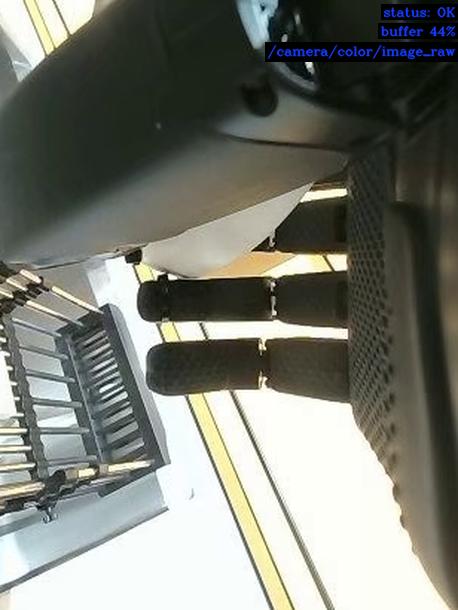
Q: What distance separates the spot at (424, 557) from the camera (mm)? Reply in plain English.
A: The spot at (424, 557) appears at a camera distance of 60mm.
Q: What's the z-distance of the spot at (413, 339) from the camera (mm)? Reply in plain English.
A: The camera sees the spot at (413, 339) at a depth of 56mm.
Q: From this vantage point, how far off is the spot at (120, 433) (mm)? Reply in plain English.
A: Relative to the camera, the spot at (120, 433) sits at a depth of 535mm.
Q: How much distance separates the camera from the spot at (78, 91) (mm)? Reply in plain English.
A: In this image, the depth of the spot at (78, 91) is roughly 62mm.
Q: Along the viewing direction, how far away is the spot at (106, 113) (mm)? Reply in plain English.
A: The range from the camera to the spot at (106, 113) is 60mm.
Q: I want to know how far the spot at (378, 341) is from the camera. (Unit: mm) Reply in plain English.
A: Seen from the camera, the spot at (378, 341) lies at a depth of 66mm.
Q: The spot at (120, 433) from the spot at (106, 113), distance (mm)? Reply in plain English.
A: The distance from the spot at (120, 433) to the spot at (106, 113) is 519mm.
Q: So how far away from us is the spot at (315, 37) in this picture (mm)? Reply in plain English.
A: The photo places the spot at (315, 37) at a depth of 49mm.
